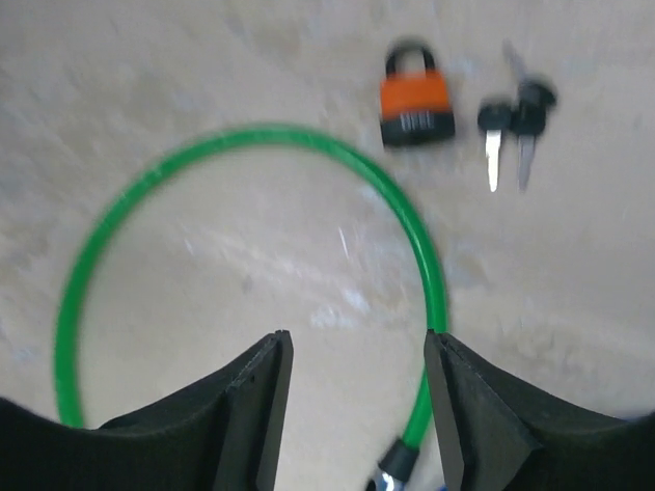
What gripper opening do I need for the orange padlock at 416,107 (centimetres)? Approximately 4.1 centimeters.
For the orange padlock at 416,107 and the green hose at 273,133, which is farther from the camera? The green hose.
